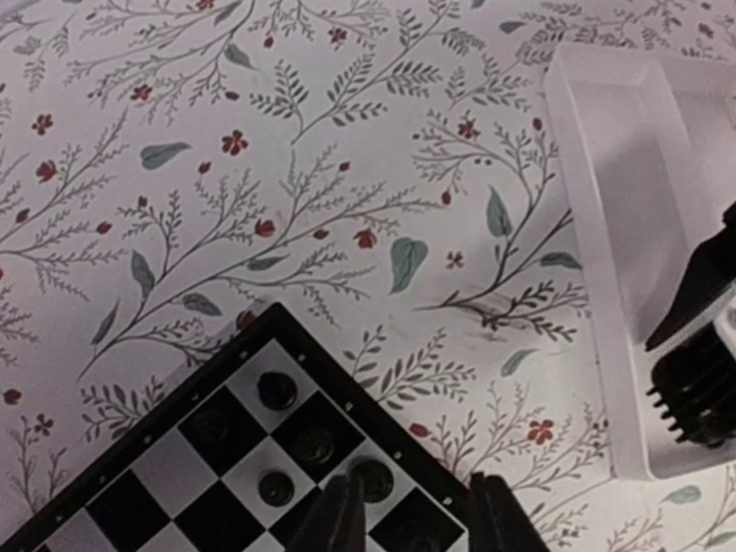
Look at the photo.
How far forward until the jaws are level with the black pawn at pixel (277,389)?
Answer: roughly 11.8 cm
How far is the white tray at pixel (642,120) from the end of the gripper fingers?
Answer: roughly 32.8 cm
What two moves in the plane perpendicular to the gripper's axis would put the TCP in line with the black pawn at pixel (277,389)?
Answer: 6.4 cm to the left / 8.4 cm down
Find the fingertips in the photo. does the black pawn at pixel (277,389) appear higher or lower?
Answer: higher
